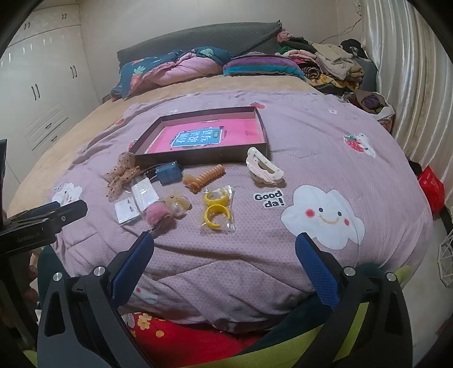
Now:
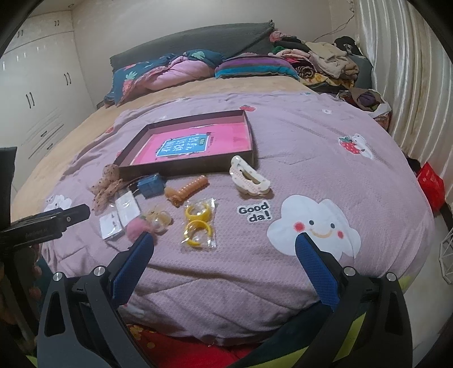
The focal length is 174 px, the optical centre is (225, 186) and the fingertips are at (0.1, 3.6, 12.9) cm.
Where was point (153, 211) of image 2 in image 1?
[173, 196]
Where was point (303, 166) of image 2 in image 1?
[312, 160]
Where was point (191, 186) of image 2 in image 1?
[208, 174]
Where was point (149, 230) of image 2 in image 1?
[169, 215]
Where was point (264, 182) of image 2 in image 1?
[278, 172]
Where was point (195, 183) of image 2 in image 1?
[213, 171]
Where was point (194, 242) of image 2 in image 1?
[214, 224]
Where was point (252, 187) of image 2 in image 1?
[267, 176]
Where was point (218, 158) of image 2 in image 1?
[233, 149]
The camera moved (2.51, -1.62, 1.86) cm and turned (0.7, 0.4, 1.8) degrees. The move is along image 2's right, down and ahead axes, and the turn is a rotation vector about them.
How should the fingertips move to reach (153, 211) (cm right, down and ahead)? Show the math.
Same point in image 1: (173, 196)
Lens distortion: too large to triangulate
Depth ≈ 24.5 cm
Right of the camera ≈ -10.8 cm
Down from the camera ≈ 3.8 cm
From the fingertips = (right, down, depth) - fingertips = (-10.8, 3.8, 24.5) - (0.1, 3.6, 12.9) = (-10.9, 0.2, 11.6) cm
Is that point where the fingertips would close? no
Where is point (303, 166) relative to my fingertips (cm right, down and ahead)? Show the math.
Same point in image 1: (312, 160)
Lens distortion: too large to triangulate
Depth ≈ 29.9 cm
Right of the camera ≈ 14.7 cm
Down from the camera ≈ -3.6 cm
From the fingertips = (right, down, depth) - fingertips = (14.7, -3.6, 29.9) - (0.1, 3.6, 12.9) = (14.6, -7.2, 17.0) cm
Is that point where the fingertips would close? no
